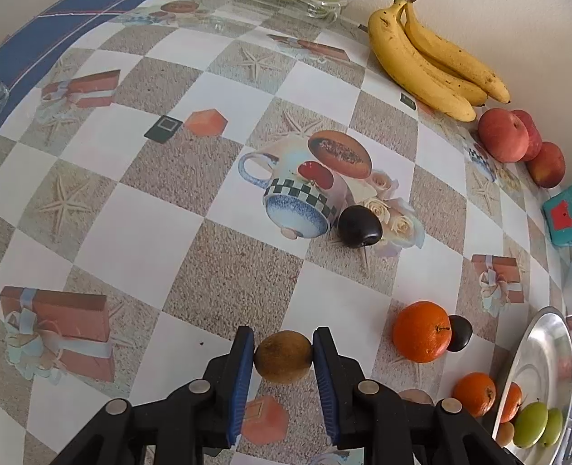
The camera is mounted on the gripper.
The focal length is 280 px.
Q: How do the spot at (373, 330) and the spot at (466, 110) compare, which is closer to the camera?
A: the spot at (373, 330)
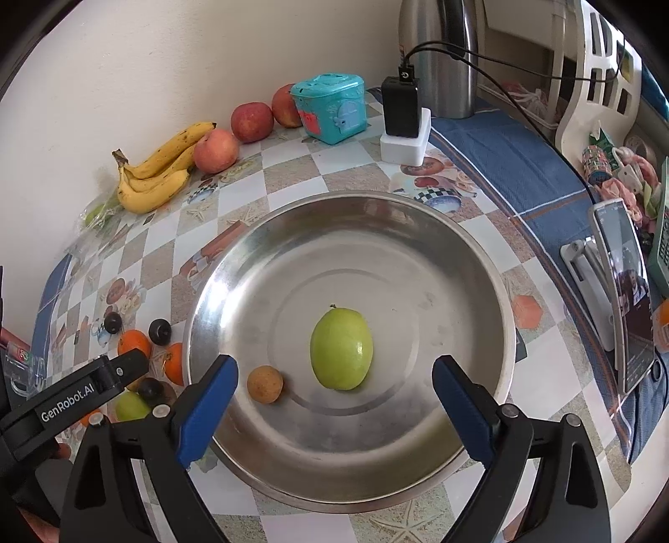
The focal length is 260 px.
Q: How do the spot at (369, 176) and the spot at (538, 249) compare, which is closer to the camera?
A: the spot at (538, 249)
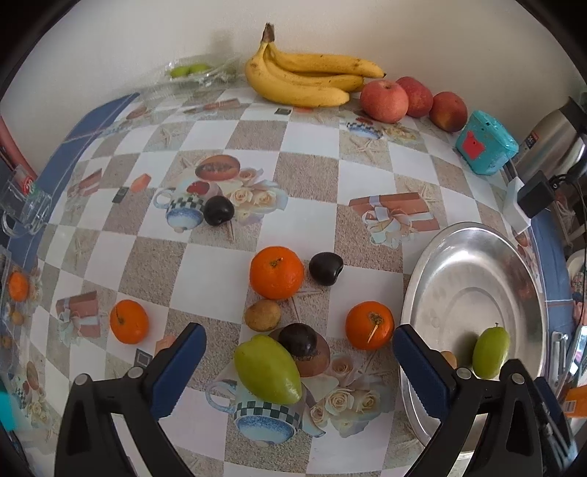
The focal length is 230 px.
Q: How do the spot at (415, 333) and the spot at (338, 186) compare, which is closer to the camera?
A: the spot at (415, 333)
